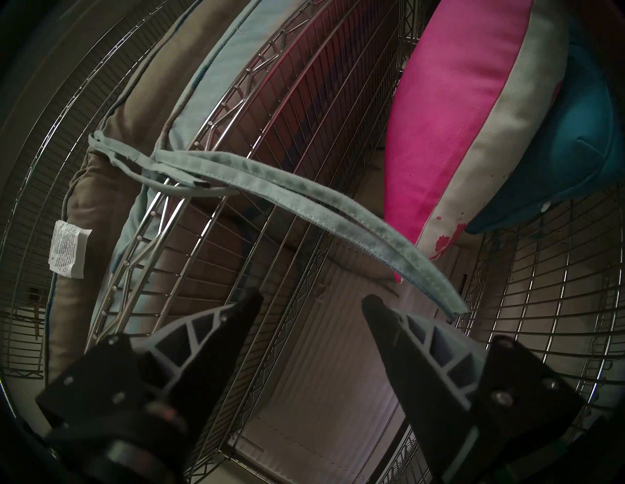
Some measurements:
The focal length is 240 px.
* **the spot at x=260, y=186 distance from viewpoint:** 134mm
* **the spot at x=270, y=246 distance from viewpoint:** 352mm
* **the spot at x=469, y=198 distance from viewpoint:** 243mm
* **the spot at x=334, y=203 distance from viewpoint:** 120mm
* **the spot at x=317, y=337 distance from viewpoint:** 680mm
